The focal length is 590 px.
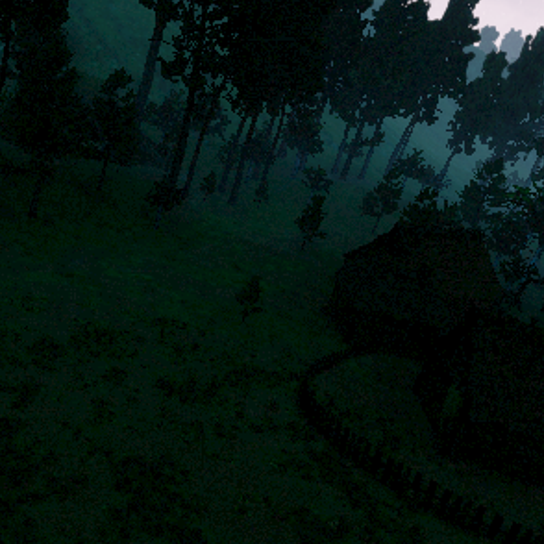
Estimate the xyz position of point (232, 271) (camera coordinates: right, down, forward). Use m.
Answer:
(-3.72, -0.03, 52.27)

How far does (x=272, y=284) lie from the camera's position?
5204 centimetres

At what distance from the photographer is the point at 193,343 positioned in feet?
122

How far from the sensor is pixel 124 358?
32.4 m

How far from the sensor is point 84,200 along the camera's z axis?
54.3m

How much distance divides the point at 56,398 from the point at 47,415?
1561 mm

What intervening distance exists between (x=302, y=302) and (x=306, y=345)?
929 centimetres

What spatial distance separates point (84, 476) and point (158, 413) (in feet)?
21.0

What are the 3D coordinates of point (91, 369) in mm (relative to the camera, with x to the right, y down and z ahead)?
(-9587, 5168, 30083)

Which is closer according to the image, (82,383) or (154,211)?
(82,383)

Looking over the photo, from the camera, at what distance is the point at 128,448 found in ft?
80.2

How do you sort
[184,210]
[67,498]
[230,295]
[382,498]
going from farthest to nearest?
1. [184,210]
2. [230,295]
3. [382,498]
4. [67,498]

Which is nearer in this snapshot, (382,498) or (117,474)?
(117,474)

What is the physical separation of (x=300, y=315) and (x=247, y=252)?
12705mm

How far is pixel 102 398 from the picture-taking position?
27.5 metres

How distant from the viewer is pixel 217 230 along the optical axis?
206 feet

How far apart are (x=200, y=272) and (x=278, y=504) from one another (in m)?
29.2

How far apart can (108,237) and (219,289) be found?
11.3 meters

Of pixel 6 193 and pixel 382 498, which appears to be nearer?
pixel 382 498

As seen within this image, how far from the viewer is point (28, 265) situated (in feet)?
133

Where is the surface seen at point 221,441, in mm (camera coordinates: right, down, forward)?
(-2393, 7710, 26635)

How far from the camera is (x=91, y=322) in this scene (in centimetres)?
3544

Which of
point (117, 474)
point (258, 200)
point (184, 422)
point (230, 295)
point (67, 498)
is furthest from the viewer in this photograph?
point (258, 200)
